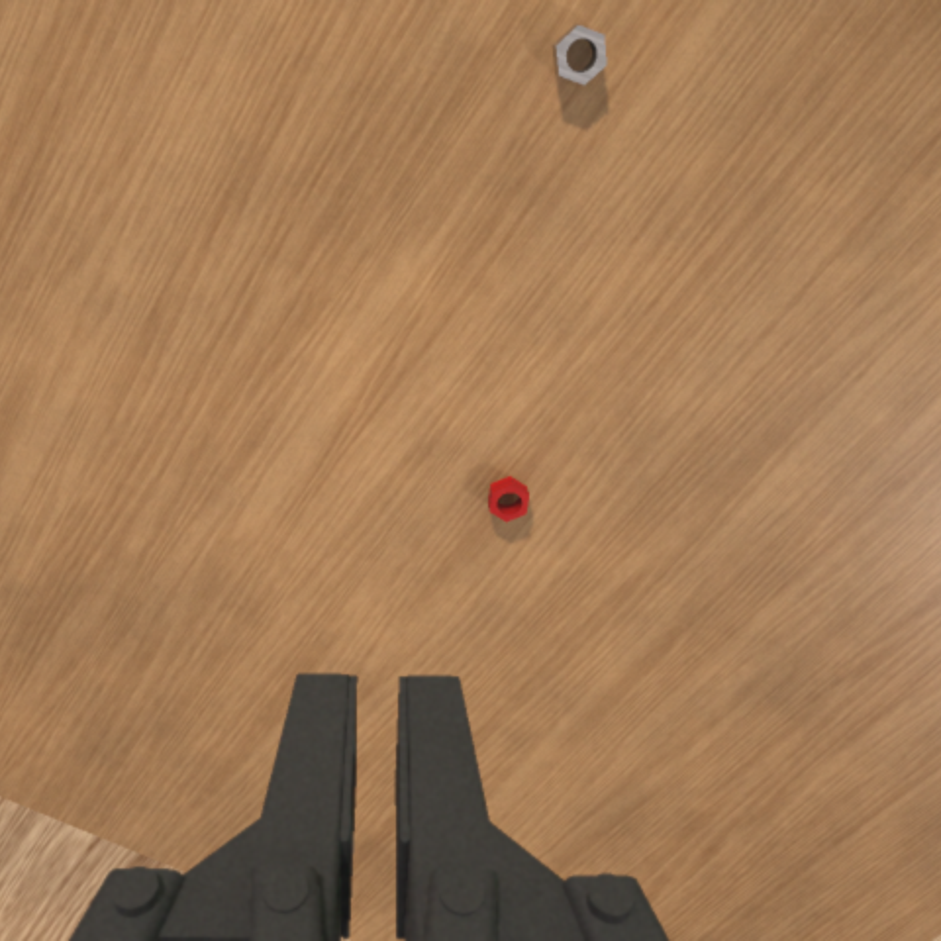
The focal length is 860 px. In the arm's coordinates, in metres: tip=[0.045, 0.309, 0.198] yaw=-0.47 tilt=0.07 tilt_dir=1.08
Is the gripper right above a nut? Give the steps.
Nut: pixel (510, 508)
Spot straight below the gripper: (384, 331)
Offset right in the picture ≈ 0.045 m
Offset up in the picture ≈ -0.062 m
Picture right, in the arm's axes = (cos(yaw), sin(yaw)) = (cos(-0.47), sin(-0.47)) = (0.892, -0.453)
Picture up, in the arm's axes = (-sin(yaw), cos(yaw)) = (0.453, 0.892)
Move = offset right · picture right + offset up · picture up = 0.045 · (0.892, -0.453) + (-0.062) · (0.453, 0.892) = (0.012, -0.076) m
New position = tip + move = (0.045, 0.309) + (0.012, -0.076) = (0.057, 0.233) m
Distance to move = √(0.012² + (-0.076)²) = 0.077 m
Lined up (within 0.02 m)? 0.077 ≥ 0.02, so no
